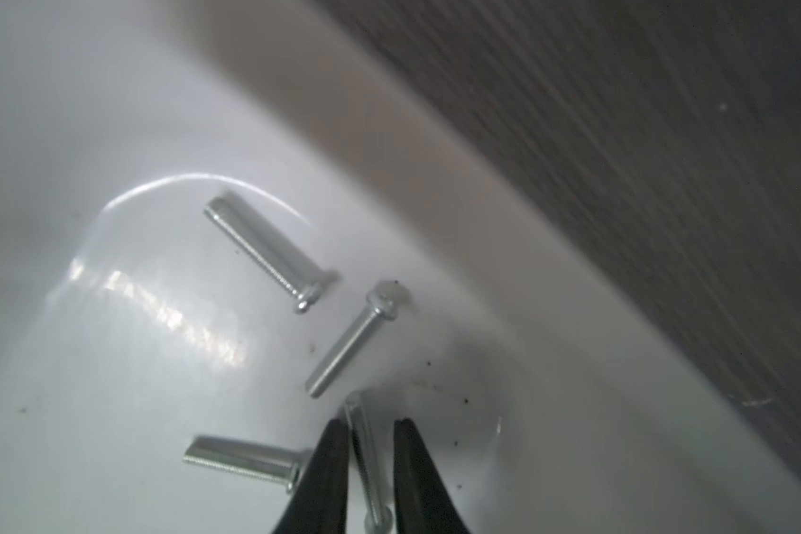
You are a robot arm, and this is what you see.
- Compute the lateral displacement of the bright metal screw at [363, 449] from the center of the fingertips.
- 0.5 cm left.
- From the hand camera, give the bright metal screw at [363, 449]'s vertical offset from the gripper centerline.
- 0.3 cm down.
- Depth to the bright metal screw at [363, 449], please.
(A) 9.4 cm (B) 4.8 cm (C) 18.5 cm (D) 36.2 cm
- A
